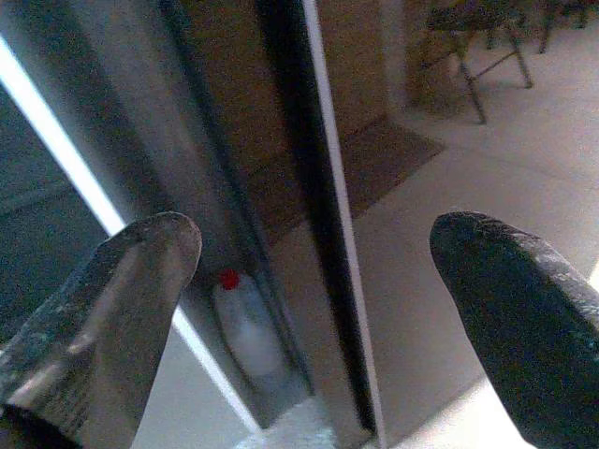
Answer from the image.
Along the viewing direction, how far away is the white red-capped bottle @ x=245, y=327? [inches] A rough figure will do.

roughly 27 inches

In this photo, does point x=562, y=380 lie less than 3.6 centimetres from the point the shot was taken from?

no

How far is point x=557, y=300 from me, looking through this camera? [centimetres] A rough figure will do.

roughly 6 centimetres

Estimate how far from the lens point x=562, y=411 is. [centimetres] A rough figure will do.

roughly 6 centimetres

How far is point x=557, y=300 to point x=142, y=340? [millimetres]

roughly 72 millimetres

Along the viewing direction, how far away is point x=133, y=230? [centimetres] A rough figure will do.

roughly 8 centimetres

